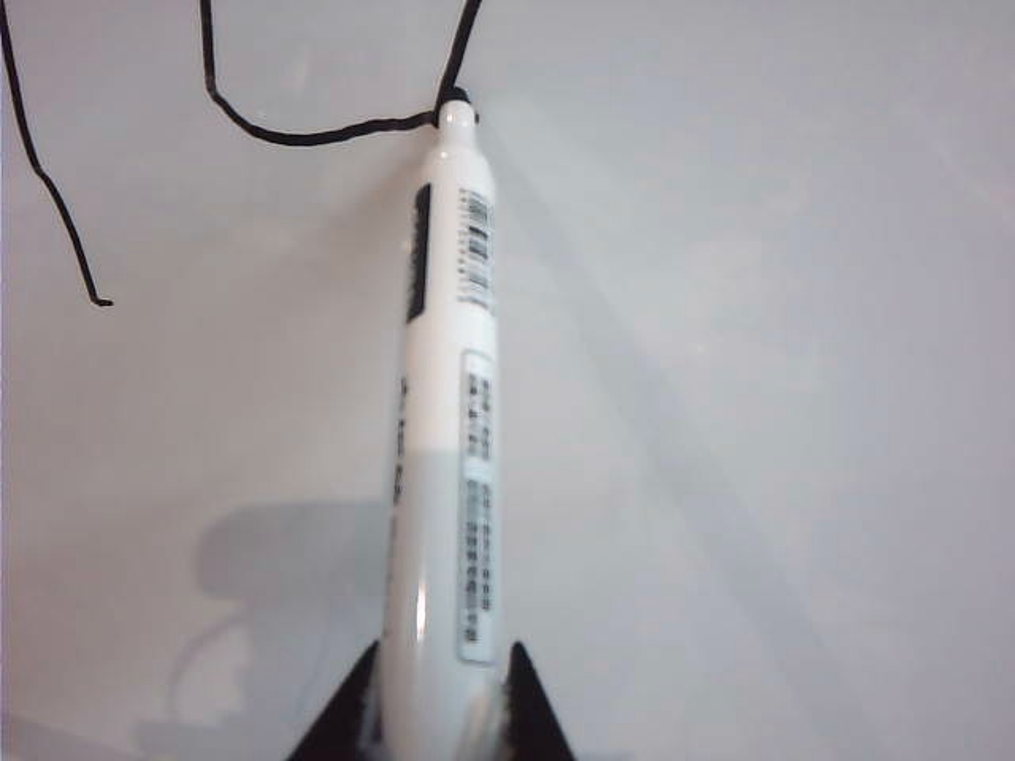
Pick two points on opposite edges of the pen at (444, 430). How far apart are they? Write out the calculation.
Real size ≈ 1.5 cm
Edges: (398, 430), (498, 430)
Size in pixels = 498 - 398 = 100 px
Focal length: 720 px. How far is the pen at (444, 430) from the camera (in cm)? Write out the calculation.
Distance from the camera = focal length · real size / size in pixels = 720 · 1.5 / 100 = 10.8 cm
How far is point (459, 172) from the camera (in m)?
0.13
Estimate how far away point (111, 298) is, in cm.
19.5
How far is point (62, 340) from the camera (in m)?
0.21
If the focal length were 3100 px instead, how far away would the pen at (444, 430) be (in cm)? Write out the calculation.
Distance from the camera = focal length · real size / size in pixels = 3100 · 1.5 / 100 = 46.5 cm
